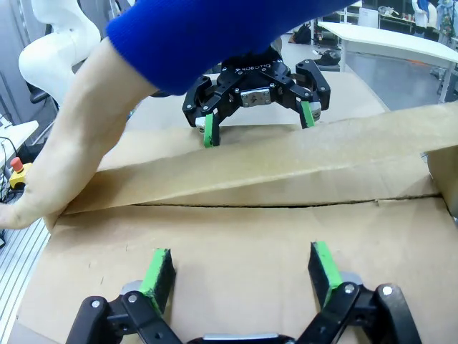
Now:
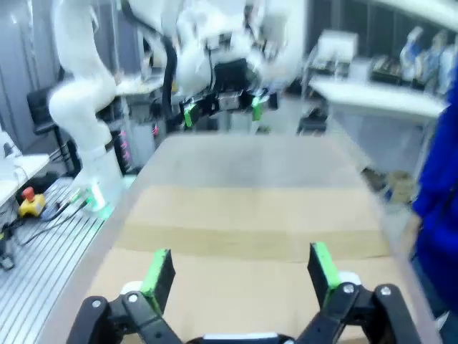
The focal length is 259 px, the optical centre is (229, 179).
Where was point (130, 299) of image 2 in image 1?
on the gripper
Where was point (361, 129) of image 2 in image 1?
[375, 74]
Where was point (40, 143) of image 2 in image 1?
[42, 111]
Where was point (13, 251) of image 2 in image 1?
[4, 229]
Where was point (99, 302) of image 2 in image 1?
on the gripper
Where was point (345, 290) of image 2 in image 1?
on the gripper
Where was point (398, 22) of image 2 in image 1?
out of view
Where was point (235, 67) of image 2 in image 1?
out of view
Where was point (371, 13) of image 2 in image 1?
out of view
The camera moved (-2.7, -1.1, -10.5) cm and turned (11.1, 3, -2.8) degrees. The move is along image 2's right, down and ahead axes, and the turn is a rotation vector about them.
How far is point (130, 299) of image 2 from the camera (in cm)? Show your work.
Match in image 1: it moves with the camera, so can't triangulate
Estimated depth ≈ 9.9 cm
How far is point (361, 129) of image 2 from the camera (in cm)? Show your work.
Match in image 1: (375, 74)
Lens distortion: too large to triangulate
Estimated depth ≈ 348.5 cm
